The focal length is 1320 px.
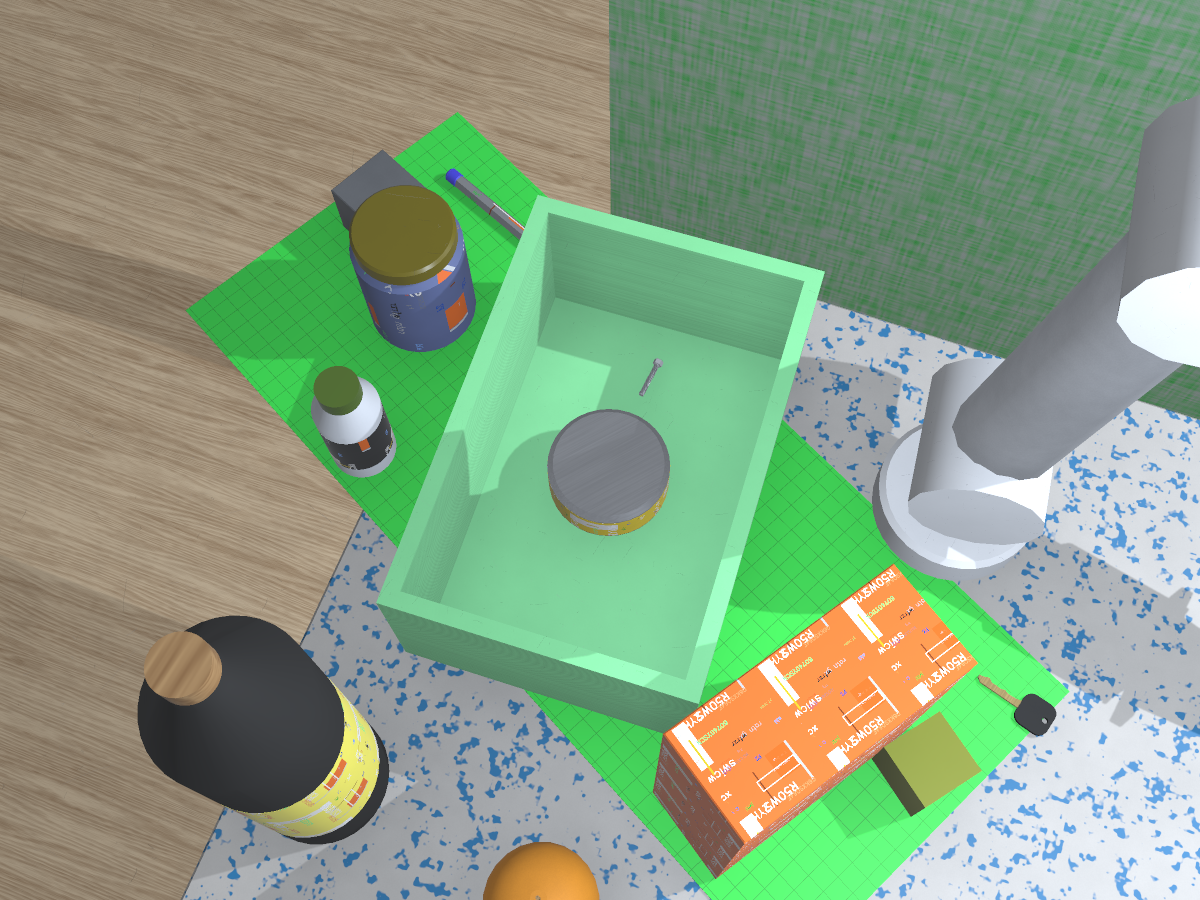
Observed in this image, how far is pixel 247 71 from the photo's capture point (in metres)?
2.193

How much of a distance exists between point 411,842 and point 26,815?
1107mm

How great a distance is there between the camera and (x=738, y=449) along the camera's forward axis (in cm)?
95.2

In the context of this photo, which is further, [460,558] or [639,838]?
[460,558]

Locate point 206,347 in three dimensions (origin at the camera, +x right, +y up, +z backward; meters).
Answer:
(-0.593, 0.155, -1.997)

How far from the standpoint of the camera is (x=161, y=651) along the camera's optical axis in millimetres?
587

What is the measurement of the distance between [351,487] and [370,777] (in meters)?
0.224

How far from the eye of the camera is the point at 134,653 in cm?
181.8

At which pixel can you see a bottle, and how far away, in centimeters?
[260, 730], 62.7 centimeters

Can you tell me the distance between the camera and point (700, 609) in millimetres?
907

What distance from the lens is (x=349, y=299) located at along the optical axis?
3.302 ft

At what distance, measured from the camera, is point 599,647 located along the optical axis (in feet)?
2.945

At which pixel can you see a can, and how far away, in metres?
[608,472], 0.909 metres

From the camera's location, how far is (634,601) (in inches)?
35.81

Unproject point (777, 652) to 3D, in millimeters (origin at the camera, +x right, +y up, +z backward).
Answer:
(92, -105, -688)

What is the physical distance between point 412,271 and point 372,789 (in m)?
0.337

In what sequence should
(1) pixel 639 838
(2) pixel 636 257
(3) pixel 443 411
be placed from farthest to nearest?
(3) pixel 443 411 > (2) pixel 636 257 > (1) pixel 639 838

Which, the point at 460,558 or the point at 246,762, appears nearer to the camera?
the point at 246,762

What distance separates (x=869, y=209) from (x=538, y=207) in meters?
0.537
